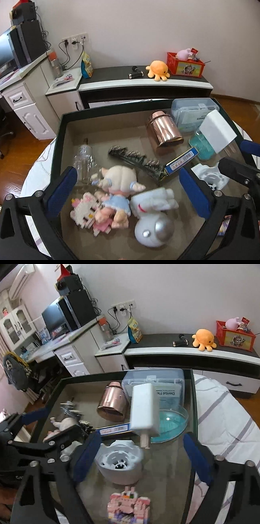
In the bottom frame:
[INFO] estimated 3D distance, the blue dish near (169,422) to the white charger block near (144,409) (cm): 7.1
[INFO] the white charger block near (144,409) length estimate (cm): 7.0
[INFO] required jaw opening for the white charger block near (144,409) (cm): 3.1
